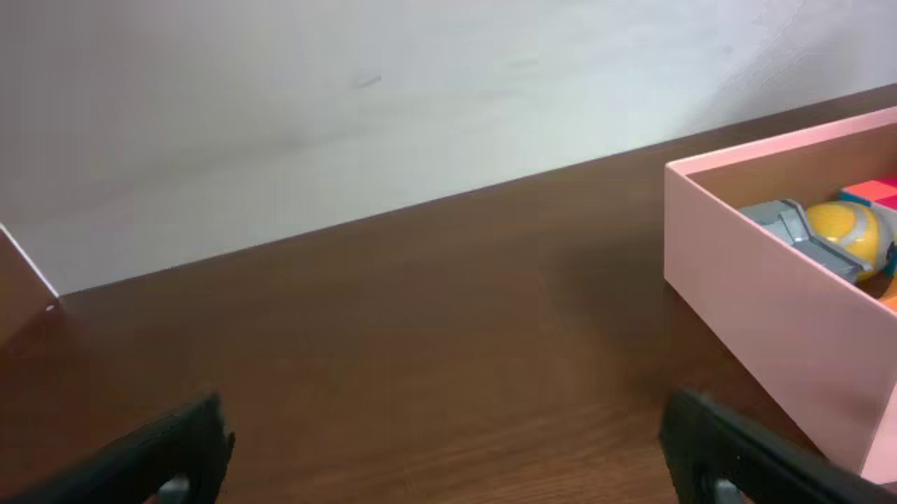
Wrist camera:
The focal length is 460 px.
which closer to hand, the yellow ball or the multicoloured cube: the yellow ball
